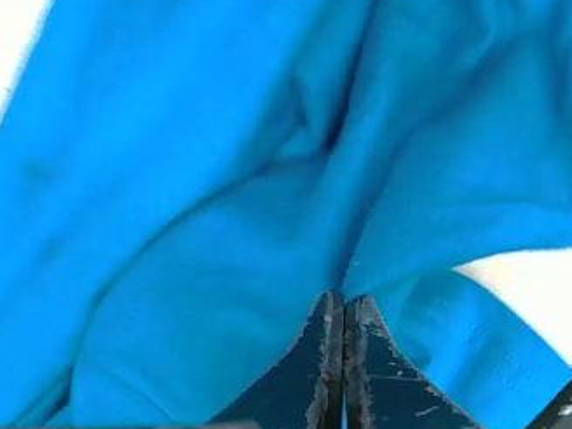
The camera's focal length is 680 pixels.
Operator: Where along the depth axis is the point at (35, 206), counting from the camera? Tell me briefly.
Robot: Close to 0.261 m.
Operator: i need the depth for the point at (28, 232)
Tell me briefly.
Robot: About 0.261 m.
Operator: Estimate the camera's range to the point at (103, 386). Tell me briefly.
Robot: Somewhere near 0.255 m.
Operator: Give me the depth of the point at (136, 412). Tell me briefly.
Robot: Looks like 0.252 m.
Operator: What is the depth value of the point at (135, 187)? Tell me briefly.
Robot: Estimated at 0.262 m.
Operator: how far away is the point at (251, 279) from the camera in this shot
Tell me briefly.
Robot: About 0.252 m from the camera.
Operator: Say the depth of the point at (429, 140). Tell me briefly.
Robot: 0.248 m.
